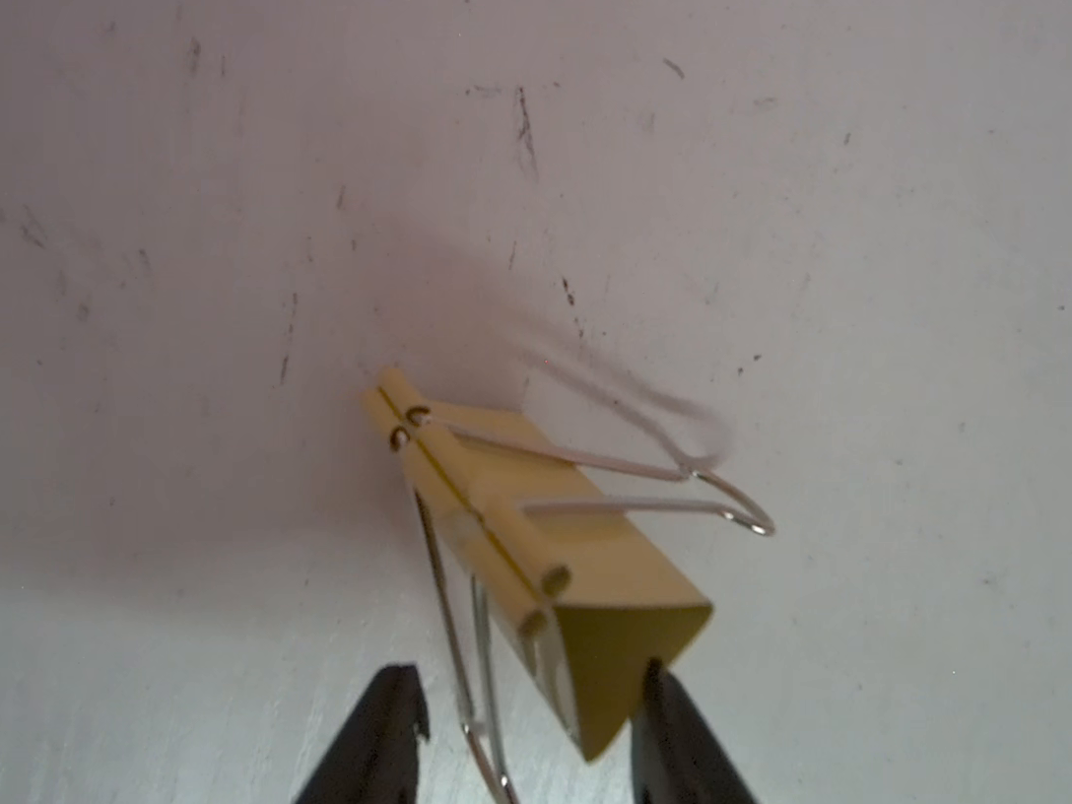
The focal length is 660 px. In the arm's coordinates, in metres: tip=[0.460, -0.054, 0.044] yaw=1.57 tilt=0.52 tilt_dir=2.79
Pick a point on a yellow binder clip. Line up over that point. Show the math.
Yellow binder clip: pixel (591, 601)
Going straight down, the gripper lands at: (488, 621)
Error right in the image ≈ 0.009 m
Error up in the image ≈ 0.016 m
Image right, in the arm's axes = (cos(yaw), sin(yaw)) = (cos(1.57), sin(1.57)) = (0.001, 1.000)
Image up, in the arm's axes = (-sin(yaw), cos(yaw)) = (-1.000, 0.001)
Move = error right × image right + error up × image up = 0.009 × (0.001, 1.000) + 0.016 × (-1.000, 0.001) = (-0.016, 0.009) m
New position = tip + move = (0.460, -0.054) + (-0.016, 0.009) = (0.444, -0.045) m
Length of the move = √((-0.016)² + 0.009²) = 0.018 m
Lined up before moving (within 0.02 m)? 0.018 < 0.02, so yes
